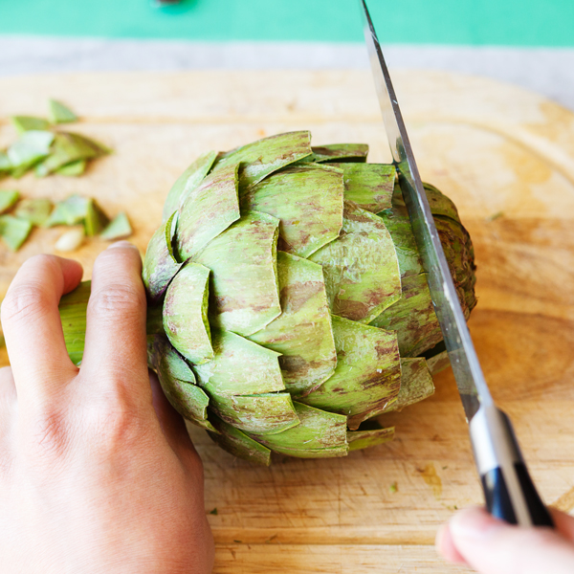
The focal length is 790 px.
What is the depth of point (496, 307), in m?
0.366
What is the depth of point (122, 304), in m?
0.282
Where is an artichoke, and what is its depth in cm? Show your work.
Location: (290, 298)
Edges: (72, 358), (465, 231)
Span in pixels = √((465 - 72)² + (358 - 231)²) = 413 px
Actual span ≈ 14.2 cm
Distance = focal length · actual span / span in pixels = 790 · 14.2 / 413 = 27.2 cm
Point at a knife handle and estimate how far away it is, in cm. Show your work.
Location: (505, 471)
Edges: (479, 408), (527, 525)
Span in pixels = √((527 - 479)² + (525 - 408)²) = 126 px
Actual span ≈ 3.4 cm
Distance = focal length · actual span / span in pixels = 790 · 3.4 / 126 = 21.3 cm
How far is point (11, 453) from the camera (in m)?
0.277
